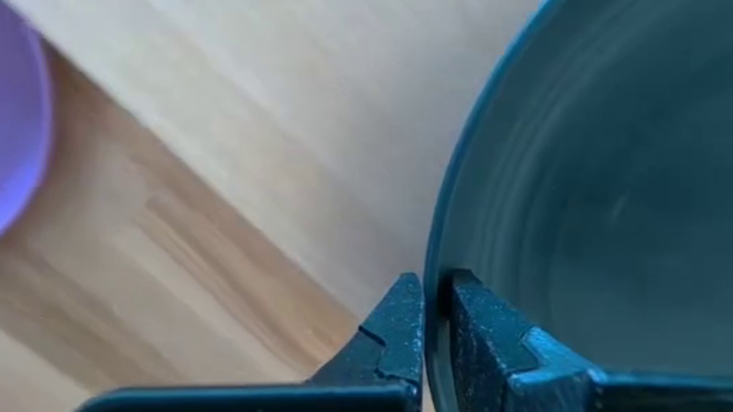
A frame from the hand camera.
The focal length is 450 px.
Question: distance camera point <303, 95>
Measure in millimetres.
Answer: Estimated at 106 millimeters.

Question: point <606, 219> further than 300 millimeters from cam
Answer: no

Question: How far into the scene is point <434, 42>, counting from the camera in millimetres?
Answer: Depth: 104 millimeters.

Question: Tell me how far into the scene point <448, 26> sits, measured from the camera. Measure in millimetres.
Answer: Somewhere near 103 millimeters.

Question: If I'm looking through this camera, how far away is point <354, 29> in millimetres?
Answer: Its depth is about 103 millimeters.

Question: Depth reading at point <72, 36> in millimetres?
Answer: Somewhere near 102 millimeters.

